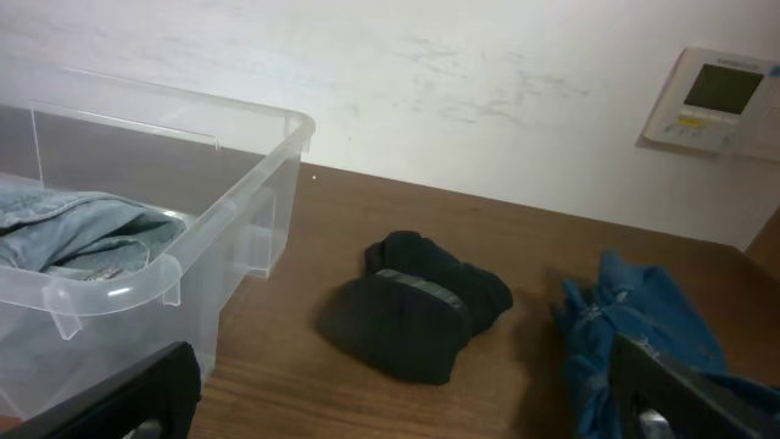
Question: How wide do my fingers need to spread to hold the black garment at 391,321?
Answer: Approximately 10.2 cm.

